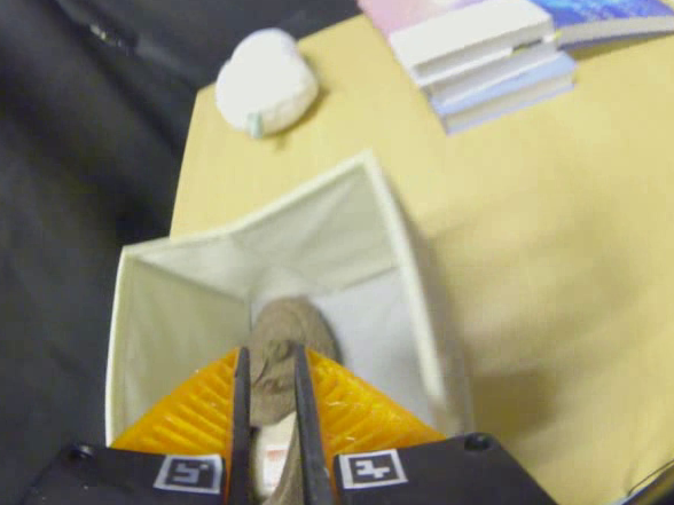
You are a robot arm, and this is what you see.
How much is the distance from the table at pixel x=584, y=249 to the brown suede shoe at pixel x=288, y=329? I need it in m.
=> It's about 0.273 meters.
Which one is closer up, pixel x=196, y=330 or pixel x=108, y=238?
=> Pixel x=196, y=330 is closest.
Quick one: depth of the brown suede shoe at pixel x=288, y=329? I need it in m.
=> Maybe 0.325 meters.
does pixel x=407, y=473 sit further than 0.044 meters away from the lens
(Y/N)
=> Y
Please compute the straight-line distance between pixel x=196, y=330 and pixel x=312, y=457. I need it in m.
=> About 0.239 meters apart.
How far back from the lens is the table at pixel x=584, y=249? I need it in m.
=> Somewhere near 0.275 meters.
